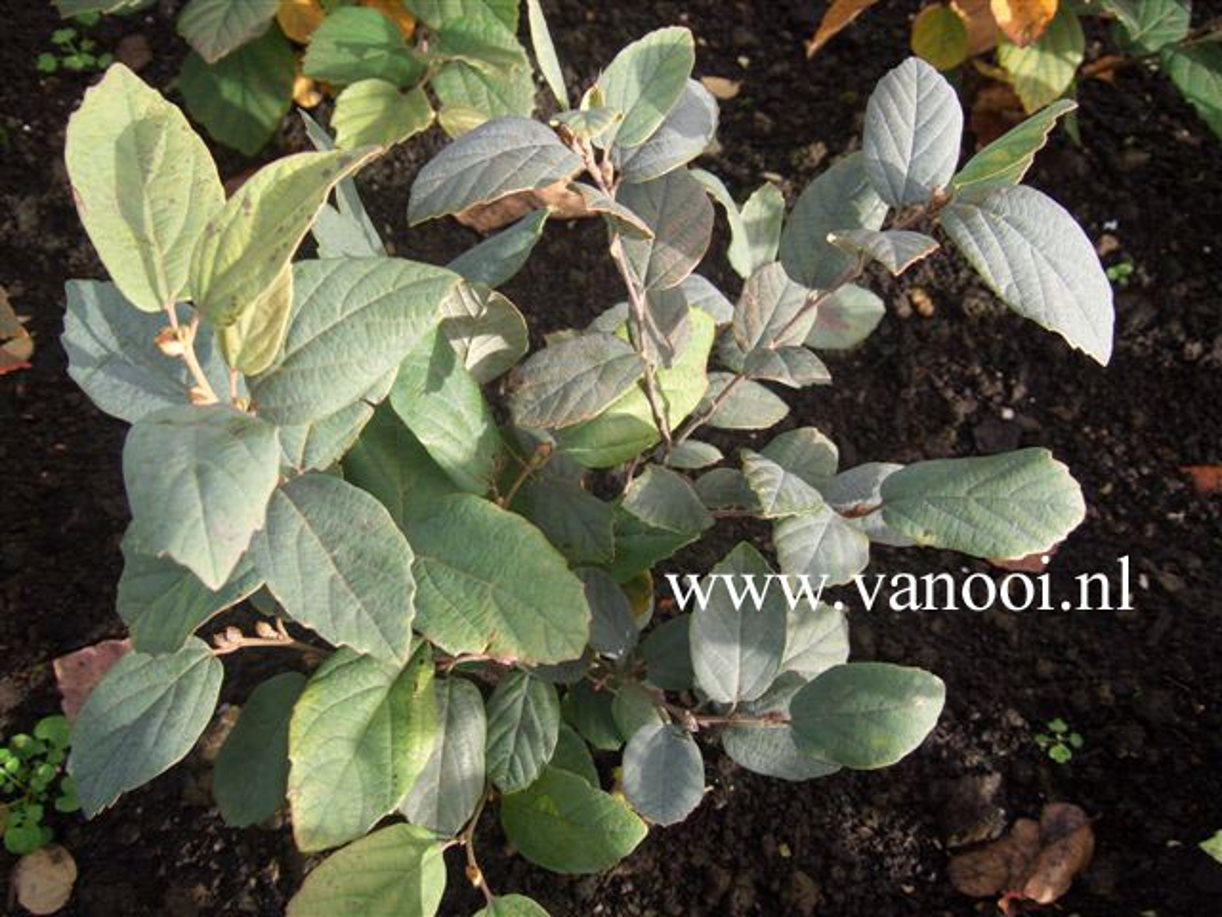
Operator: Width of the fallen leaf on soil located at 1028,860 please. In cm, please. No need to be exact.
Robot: 3 centimetres or so.
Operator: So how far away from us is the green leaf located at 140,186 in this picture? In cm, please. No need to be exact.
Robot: It's about 45 centimetres away.
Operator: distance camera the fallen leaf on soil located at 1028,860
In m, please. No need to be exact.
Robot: That's 0.66 metres.
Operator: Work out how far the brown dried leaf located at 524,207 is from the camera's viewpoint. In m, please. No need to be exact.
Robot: It's about 0.80 metres away.
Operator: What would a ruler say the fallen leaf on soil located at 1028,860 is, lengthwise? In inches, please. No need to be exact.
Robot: around 2 inches
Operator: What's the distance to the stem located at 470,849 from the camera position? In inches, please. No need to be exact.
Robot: I'd estimate 22 inches.
